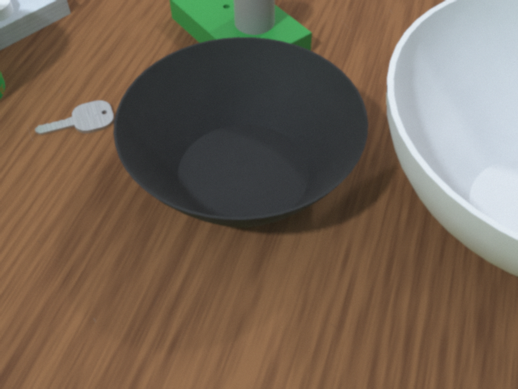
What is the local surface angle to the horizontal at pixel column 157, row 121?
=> 58 degrees
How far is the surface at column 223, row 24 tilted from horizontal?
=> 0 degrees
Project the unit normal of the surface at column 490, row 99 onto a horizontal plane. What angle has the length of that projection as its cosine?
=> 41 degrees
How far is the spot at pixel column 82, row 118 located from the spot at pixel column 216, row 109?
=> 0.098 m
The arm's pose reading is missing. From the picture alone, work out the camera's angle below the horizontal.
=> 52 degrees
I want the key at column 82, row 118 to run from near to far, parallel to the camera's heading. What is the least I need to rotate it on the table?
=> 70 degrees
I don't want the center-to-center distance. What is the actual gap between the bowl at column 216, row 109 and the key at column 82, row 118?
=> 0.054 m
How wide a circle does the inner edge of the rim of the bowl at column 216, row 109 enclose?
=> 0.146 m
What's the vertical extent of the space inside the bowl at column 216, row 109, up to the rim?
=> 0.050 m
